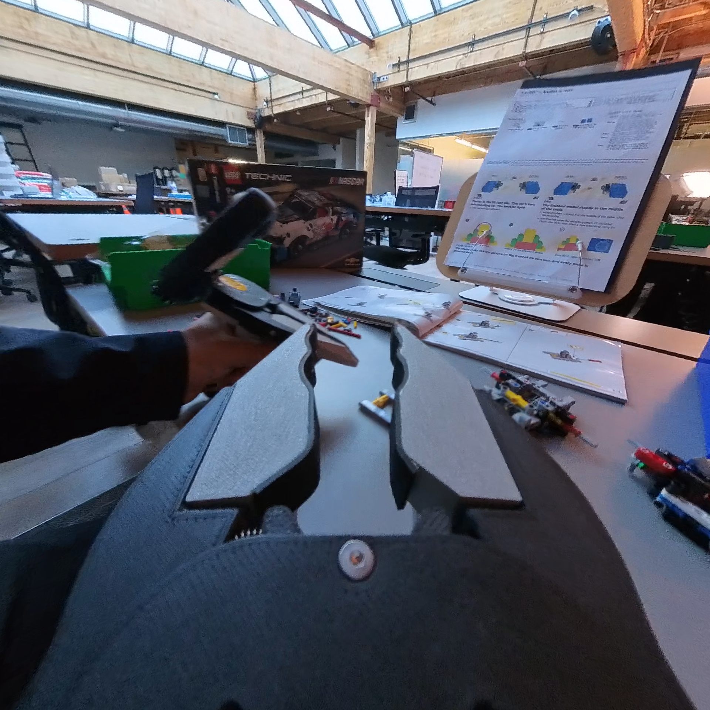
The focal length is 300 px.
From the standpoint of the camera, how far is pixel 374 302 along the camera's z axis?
608 millimetres

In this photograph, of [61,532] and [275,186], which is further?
[275,186]

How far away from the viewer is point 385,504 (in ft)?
0.712

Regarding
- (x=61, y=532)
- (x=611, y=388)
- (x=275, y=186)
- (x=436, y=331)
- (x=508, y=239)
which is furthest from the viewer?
(x=275, y=186)

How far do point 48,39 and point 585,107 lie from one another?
834.5 cm

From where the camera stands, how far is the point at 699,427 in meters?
0.309

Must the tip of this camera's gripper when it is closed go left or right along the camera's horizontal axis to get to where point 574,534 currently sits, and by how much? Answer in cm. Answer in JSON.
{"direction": "right", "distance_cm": 4.3}

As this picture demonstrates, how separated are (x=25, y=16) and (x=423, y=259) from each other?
7528 mm

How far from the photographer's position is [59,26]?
4885 millimetres

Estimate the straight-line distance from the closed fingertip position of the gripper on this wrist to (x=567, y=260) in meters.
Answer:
0.556

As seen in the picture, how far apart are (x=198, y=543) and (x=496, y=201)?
724 millimetres

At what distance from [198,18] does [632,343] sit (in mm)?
6333

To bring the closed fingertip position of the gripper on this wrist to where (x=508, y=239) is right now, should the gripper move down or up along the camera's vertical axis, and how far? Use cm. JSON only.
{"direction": "up", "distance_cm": 21.3}

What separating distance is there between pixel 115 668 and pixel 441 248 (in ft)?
2.323

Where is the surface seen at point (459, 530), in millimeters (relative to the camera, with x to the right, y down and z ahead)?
(23, 39, 66)

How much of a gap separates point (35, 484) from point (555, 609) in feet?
4.870

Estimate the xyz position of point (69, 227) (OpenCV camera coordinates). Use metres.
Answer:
(-0.839, -0.374, 0.875)

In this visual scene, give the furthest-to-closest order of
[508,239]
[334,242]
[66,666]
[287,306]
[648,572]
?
[334,242] → [508,239] → [287,306] → [648,572] → [66,666]

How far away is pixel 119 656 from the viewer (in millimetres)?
40

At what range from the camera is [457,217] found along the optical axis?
64.2cm

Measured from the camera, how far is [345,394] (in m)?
0.336

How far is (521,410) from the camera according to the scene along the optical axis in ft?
0.972

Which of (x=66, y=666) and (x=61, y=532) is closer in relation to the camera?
(x=66, y=666)

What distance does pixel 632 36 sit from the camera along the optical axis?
392.1 centimetres

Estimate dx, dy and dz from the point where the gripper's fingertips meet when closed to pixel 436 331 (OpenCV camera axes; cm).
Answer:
(13.7, -2.6, 34.6)

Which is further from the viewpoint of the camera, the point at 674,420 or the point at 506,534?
the point at 674,420

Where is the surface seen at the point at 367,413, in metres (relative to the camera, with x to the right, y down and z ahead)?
(0.012, 0.061, 0.307)
